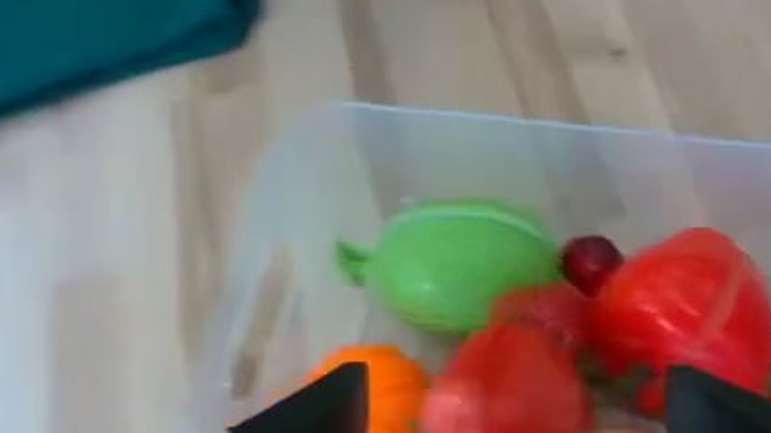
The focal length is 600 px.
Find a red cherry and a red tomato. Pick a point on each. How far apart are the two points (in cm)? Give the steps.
Red cherry: pixel (592, 257), depth ≈ 21.4 cm
Red tomato: pixel (681, 312), depth ≈ 17.4 cm
Difference in the image plane ≈ 2.5 cm
Depth difference = 21.4 − 17.4 = 4.0 cm
Straight-line distance = √(difference in the image plane² + depth difference²) = √(2.5² + 4.0²) = 4.7 cm
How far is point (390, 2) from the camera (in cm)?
30.0
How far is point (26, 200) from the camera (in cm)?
31.5
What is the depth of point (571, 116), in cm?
26.2
